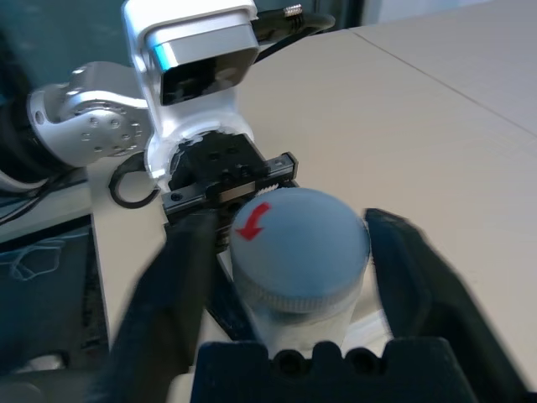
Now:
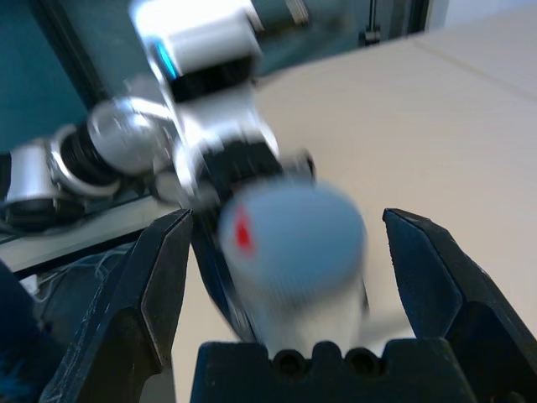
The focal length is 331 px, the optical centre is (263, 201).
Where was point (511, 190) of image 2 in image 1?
[447, 178]
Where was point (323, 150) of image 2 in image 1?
[276, 138]
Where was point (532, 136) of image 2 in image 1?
[461, 129]
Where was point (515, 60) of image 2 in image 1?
[444, 59]
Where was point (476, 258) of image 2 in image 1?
hidden
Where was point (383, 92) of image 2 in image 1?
[331, 82]
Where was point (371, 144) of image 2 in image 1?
[322, 133]
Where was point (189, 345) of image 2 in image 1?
hidden
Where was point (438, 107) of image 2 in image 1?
[381, 98]
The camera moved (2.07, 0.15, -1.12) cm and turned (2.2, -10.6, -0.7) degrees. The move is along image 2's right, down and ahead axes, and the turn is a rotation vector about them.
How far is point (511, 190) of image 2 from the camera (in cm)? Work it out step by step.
In image 1: (447, 178)
Lens distortion: small
With the camera's turn undone = (447, 178) rotated by (-2.2, 10.6, 0.7) degrees = (537, 191)
Disparity in x = 537 - 511 = 26 px
Pixels from centre = 537 - 263 = 274 px
Depth = (focal length · move right - pixels from centre · move ahead) / disparity = (331 · 2.07 - 274 · (-1.12)) / 26 = (685.17 - (-306.88)) / 26 = 992.05 / 26 = 38.2 cm
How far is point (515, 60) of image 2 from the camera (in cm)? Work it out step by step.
In image 1: (444, 59)
Lens distortion: small
With the camera's turn undone = (444, 59) rotated by (-2.2, 10.6, 0.7) degrees = (531, 59)
Disparity in x = 531 - 515 = 16 px
Pixels from centre = 531 - 263 = 268 px
Depth = (focal length · move right - pixels from centre · move ahead) / disparity = (331 · 2.07 - 268 · (-1.12)) / 16 = (685.17 - (-300.16)) / 16 = 985.33 / 16 = 61.6 cm
